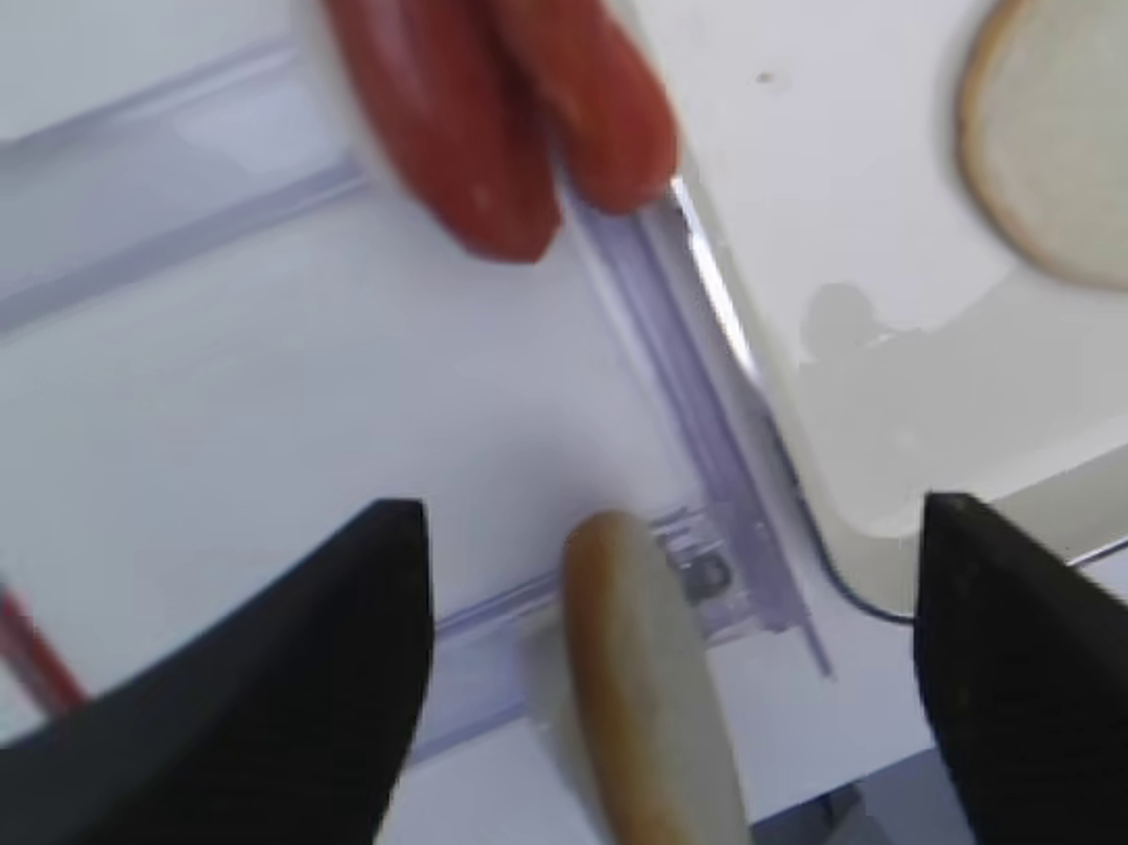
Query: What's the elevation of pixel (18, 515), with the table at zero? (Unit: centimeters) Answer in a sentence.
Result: It's 0.0 cm up.
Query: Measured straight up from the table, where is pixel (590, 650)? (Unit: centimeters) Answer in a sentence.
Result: Its height is 7.2 cm.
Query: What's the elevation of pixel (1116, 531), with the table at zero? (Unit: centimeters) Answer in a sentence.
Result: Its height is 2.2 cm.
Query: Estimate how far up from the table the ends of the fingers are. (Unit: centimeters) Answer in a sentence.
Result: I'd estimate 12.5 cm.
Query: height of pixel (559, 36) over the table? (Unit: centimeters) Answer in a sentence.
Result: Its height is 5.2 cm.
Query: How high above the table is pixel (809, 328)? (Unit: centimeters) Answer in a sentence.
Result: Its height is 0.0 cm.
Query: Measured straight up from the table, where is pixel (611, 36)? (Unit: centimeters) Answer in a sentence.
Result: Its height is 5.6 cm.
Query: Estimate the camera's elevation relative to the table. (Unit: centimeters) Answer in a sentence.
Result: It's 23.0 cm up.
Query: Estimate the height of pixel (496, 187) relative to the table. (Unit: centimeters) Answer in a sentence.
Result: Its height is 5.5 cm.
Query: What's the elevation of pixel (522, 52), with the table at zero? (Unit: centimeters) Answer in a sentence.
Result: Its height is 4.6 cm.
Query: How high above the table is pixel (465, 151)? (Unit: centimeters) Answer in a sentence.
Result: Its height is 5.7 cm.
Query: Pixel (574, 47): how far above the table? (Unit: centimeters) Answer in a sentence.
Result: Its height is 5.3 cm.
